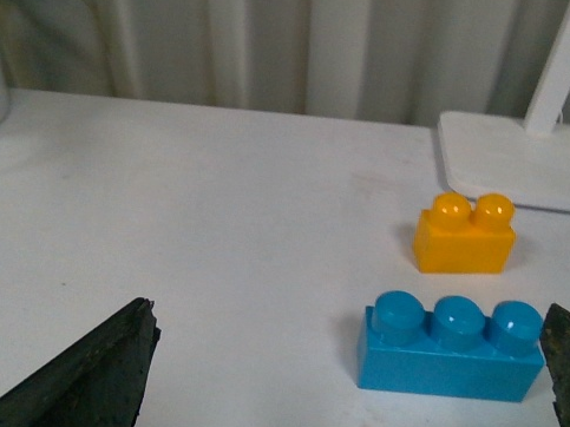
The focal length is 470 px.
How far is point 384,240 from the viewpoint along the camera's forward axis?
389 millimetres

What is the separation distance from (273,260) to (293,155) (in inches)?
6.65

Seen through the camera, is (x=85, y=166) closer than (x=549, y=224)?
No

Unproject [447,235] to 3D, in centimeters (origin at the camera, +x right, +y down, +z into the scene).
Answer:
(11.7, 1.6, 33.3)

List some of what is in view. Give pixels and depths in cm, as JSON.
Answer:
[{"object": "lamp stand", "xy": [556, 165], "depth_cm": 46.8}, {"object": "yellow block", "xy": [464, 235], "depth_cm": 33.4}, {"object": "blue three-stud brick", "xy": [447, 347], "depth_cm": 24.6}]

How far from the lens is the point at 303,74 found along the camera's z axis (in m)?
0.652

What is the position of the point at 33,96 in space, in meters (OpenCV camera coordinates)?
(-0.318, -0.149, 0.609)

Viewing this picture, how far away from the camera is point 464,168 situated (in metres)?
0.457

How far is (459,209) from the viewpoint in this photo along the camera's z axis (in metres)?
0.332

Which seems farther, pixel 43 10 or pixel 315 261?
pixel 43 10

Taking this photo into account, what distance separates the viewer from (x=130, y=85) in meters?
0.655

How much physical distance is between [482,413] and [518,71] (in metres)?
0.475

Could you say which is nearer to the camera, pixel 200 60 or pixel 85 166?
pixel 85 166

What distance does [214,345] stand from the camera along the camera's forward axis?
0.299 metres

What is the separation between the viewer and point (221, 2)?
1.894 ft

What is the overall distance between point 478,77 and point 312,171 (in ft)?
0.867

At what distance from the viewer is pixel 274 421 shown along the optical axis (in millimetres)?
256
